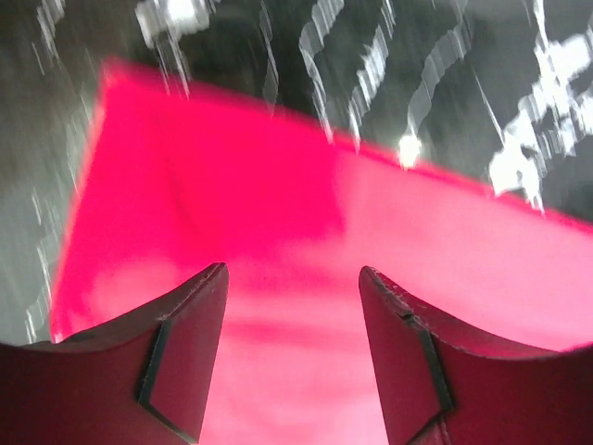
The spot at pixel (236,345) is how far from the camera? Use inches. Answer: 7.3 in
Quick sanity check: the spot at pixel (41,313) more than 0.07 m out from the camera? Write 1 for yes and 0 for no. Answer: 1
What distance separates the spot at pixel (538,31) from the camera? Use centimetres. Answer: 14.7 cm
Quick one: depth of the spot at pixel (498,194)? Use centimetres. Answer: 17.9 cm
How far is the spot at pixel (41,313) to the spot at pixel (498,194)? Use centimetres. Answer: 21.9 cm
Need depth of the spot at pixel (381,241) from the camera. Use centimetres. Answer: 17.5 cm
